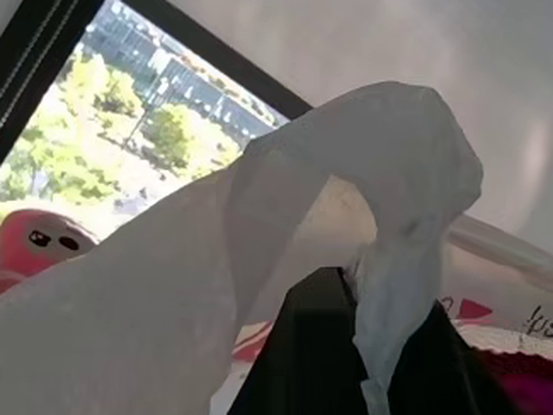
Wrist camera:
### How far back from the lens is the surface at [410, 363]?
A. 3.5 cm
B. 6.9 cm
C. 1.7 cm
B.

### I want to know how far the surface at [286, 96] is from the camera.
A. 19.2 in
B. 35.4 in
B.

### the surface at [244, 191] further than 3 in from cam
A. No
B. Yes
B.

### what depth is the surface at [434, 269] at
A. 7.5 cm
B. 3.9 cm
A.

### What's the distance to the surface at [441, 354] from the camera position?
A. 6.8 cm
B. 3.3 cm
A.

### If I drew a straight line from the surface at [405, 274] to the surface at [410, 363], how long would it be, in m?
0.011 m.

